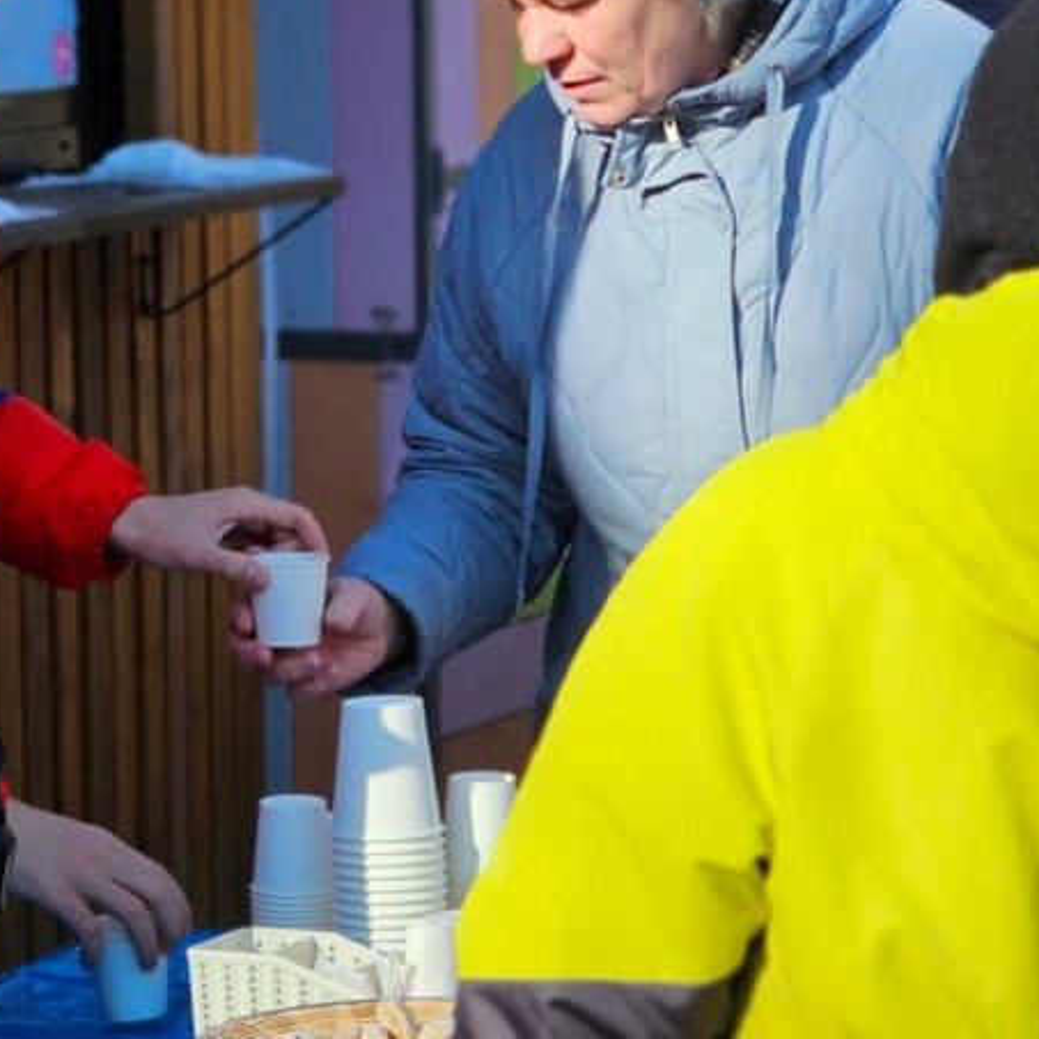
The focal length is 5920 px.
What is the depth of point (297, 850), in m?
5.15
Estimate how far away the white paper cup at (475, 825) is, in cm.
524.2
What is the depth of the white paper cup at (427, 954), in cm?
480.8
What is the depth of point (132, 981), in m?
4.96
